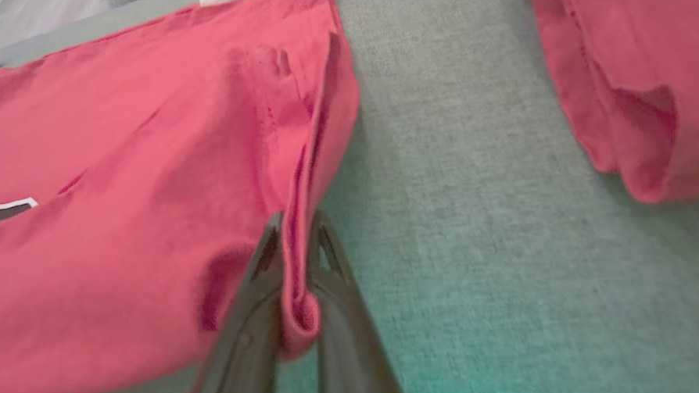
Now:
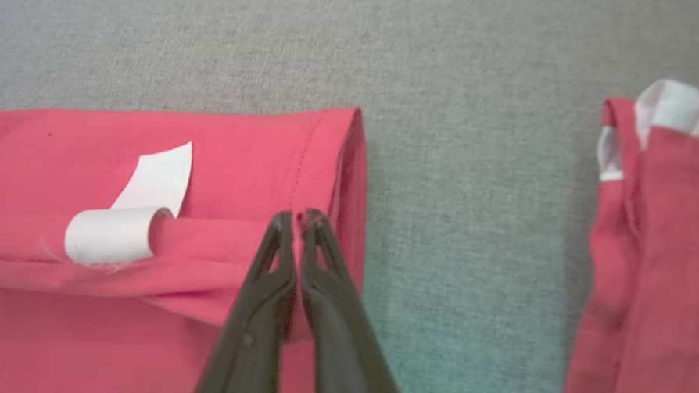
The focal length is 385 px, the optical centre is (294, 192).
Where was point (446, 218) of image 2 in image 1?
[415, 38]
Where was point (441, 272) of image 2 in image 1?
[425, 66]
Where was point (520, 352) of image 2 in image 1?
[510, 89]
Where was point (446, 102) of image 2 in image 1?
out of view
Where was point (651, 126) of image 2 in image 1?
out of view
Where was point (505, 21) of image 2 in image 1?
out of view
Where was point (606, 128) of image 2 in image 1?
out of view
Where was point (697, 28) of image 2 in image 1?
out of view
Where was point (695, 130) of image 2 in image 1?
out of view
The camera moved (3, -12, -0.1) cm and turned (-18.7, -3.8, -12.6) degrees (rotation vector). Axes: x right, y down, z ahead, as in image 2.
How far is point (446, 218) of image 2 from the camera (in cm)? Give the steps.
In image 1: (415, 38)
Lens distortion: small
Corrected for the turn = (415, 38) rotated by (18.7, 3.8, 12.6) degrees = (527, -99)
Shift in y = -99 - 218 = -317 px
Pixels from centre = -99 - 192 = -291 px
Depth = (focal length * move down - pixels from centre * move ahead) / shift = (385 * (-12) - (-291) * (-0.1)) / (-317) = (-4620 - 29.1) / (-317) = -4649.1 / (-317) = 14.7 cm
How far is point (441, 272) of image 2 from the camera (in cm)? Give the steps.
In image 1: (425, 66)
Lens distortion: small
Corrected for the turn = (425, 66) rotated by (18.7, 3.8, 12.6) degrees = (525, -57)
Shift in y = -57 - 272 = -329 px
Pixels from centre = -57 - 192 = -249 px
Depth = (focal length * move down - pixels from centre * move ahead) / shift = (385 * (-12) - (-249) * (-0.1)) / (-329) = (-4620 - 24.9) / (-329) = -4644.9 / (-329) = 14.1 cm
